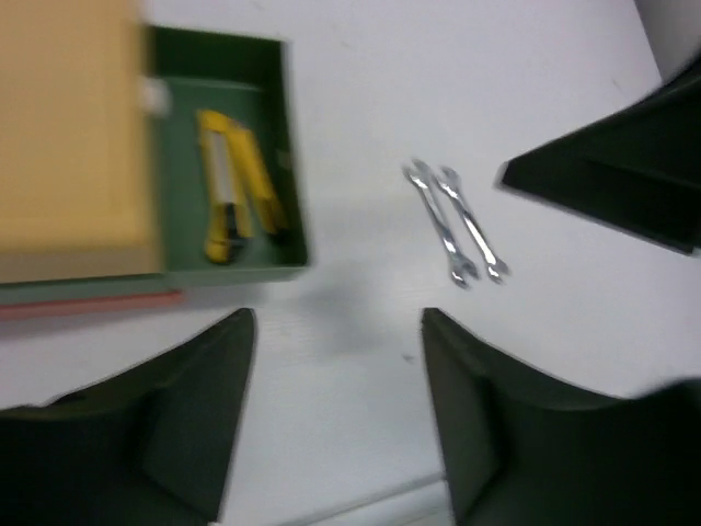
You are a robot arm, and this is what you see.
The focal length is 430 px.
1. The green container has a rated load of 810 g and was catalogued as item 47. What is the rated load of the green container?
The green container's rated load is 810 g.
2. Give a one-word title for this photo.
Tools
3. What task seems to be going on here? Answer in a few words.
Picking up or sorting hand tools
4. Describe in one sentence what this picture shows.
Dark gripper fingers are seen above a white surface with two silver wrenches on it, beside an open green container holding two yellow-and-black utility knives.
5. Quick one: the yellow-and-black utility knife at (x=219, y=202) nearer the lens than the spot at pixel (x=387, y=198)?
Yes.
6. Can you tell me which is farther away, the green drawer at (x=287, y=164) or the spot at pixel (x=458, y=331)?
green drawer at (x=287, y=164)
